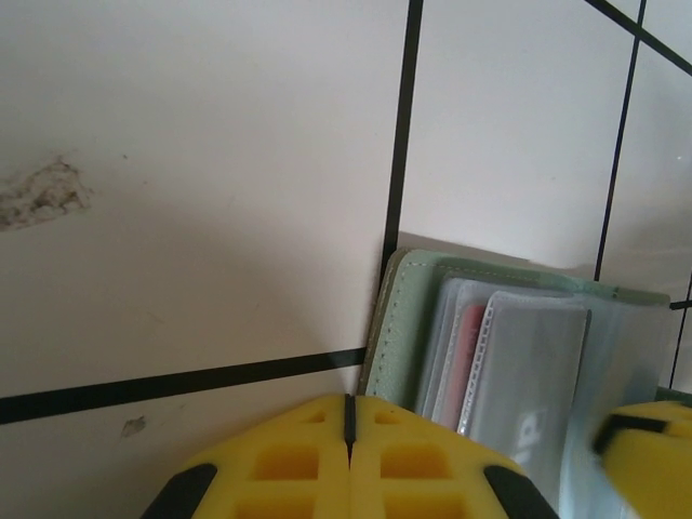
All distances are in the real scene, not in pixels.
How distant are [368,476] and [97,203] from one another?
0.056 m

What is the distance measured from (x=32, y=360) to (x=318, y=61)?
6.7 cm

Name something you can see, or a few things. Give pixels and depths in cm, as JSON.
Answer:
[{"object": "red credit card", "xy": [469, 348], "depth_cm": 10.0}]

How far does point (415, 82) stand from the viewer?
0.302 feet

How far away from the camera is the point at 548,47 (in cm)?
11.6

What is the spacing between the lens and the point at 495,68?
4.16 inches

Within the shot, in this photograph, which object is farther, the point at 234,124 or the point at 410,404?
the point at 410,404

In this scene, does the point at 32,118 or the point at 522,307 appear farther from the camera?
the point at 522,307

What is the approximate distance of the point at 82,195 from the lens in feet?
0.199

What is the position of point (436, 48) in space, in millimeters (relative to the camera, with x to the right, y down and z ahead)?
(20, -47, 94)

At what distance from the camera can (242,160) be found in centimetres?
7.3

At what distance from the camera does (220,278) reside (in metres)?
0.074

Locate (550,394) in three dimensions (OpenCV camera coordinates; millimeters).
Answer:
(59, 38, 121)

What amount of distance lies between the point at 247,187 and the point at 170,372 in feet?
0.112

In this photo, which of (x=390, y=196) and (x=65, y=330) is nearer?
(x=65, y=330)

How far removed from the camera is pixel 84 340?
0.209ft

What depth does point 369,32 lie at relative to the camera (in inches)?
3.29

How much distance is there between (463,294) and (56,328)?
0.078 meters
